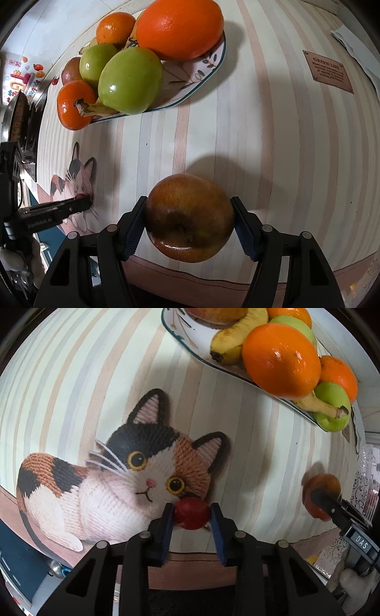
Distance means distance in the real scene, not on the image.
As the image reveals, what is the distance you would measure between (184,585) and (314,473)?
248 mm

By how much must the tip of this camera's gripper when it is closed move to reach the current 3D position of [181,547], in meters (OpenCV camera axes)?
(-0.009, 0.047, 0.005)

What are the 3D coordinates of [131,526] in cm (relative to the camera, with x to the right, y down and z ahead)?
(-5.6, 5.5, 12.2)

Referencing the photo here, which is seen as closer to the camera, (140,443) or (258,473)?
(140,443)

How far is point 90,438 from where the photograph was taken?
0.10 meters

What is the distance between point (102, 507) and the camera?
0.11 m

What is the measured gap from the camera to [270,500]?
0.15 metres

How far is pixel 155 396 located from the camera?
110 mm

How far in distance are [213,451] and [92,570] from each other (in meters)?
0.13

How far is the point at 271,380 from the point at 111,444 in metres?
0.13

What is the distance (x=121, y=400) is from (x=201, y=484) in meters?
0.10

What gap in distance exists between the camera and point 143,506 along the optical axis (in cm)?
12.1

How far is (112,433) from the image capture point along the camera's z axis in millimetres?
109

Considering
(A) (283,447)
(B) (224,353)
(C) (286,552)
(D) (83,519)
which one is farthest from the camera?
(A) (283,447)

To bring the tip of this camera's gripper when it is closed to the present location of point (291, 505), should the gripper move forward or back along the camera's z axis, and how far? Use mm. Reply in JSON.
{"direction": "forward", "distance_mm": 29}

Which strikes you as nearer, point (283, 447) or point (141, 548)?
point (141, 548)

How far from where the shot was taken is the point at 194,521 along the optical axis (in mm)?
110

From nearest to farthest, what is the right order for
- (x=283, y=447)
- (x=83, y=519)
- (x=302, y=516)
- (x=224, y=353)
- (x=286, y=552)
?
(x=286, y=552) < (x=224, y=353) < (x=83, y=519) < (x=283, y=447) < (x=302, y=516)

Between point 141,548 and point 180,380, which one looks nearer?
point 141,548

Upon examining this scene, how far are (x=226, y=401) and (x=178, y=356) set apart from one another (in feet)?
0.21

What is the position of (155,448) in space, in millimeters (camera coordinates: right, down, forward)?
(-30, -17, 117)

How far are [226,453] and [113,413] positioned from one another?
10.7cm

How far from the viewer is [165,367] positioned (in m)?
0.11

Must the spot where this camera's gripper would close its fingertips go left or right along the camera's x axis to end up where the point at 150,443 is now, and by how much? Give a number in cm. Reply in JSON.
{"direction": "left", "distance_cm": 3.3}

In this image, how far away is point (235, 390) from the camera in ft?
0.40

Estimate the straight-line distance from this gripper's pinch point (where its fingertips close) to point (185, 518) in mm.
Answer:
22

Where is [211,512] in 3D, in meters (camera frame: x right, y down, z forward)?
(0.016, 0.035, 0.112)
